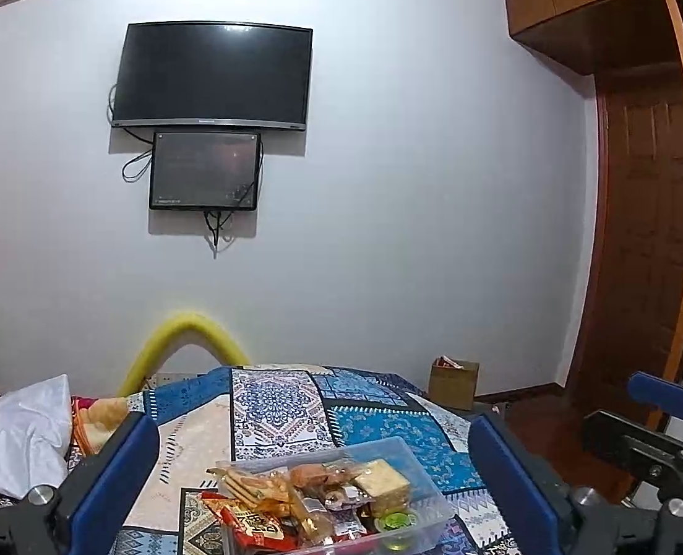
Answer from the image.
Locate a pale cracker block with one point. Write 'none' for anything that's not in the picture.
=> (382, 480)
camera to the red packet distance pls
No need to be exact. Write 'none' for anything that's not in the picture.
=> 31 cm.
